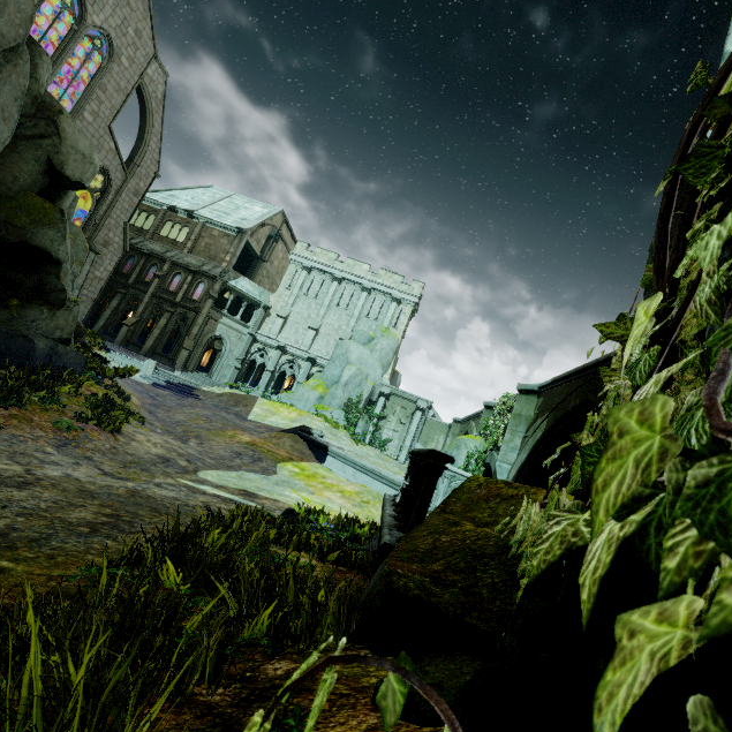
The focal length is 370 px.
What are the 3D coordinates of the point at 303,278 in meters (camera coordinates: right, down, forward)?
(-6.29, -8.86, 37.24)

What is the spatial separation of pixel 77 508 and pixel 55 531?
902mm

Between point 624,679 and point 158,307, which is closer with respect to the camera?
point 624,679

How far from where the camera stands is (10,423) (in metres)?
6.93

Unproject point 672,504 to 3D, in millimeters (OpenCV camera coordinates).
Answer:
(495, 223, 595)

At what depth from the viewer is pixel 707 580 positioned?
1.93ft

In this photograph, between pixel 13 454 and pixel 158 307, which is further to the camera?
pixel 158 307

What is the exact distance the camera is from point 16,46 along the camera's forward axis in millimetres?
7705

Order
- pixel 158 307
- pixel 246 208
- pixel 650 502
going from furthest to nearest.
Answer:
pixel 246 208
pixel 158 307
pixel 650 502

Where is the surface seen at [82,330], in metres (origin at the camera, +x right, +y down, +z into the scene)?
(-10.93, -1.38, 14.23)

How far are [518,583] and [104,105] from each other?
33827 millimetres

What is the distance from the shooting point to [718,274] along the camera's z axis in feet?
2.71

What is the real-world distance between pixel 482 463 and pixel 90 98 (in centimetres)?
3152

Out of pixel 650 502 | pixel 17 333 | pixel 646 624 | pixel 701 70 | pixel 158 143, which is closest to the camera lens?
pixel 646 624

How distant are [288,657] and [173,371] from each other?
32610mm

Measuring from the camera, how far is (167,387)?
22890 mm

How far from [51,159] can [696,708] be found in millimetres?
13658

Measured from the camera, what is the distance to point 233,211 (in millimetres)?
38380

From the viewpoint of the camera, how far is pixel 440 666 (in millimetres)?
1589

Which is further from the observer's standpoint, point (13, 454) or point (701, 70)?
point (13, 454)

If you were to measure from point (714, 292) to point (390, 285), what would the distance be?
36.4 meters

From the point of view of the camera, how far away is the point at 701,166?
1.70 meters

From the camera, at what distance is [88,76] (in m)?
25.2
